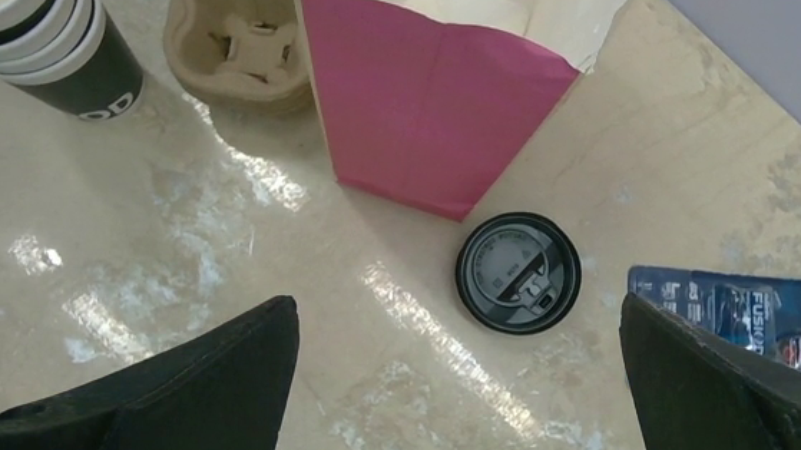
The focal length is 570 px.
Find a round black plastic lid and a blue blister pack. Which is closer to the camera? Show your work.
Round black plastic lid: pixel (517, 265), depth ≈ 43.5 cm
Blue blister pack: pixel (785, 320), depth ≈ 48.4 cm
Compare the depths: 43.5 < 48.4
Closer: round black plastic lid
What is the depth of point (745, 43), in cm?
50.7
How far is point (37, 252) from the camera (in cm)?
40.9
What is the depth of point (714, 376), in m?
0.093
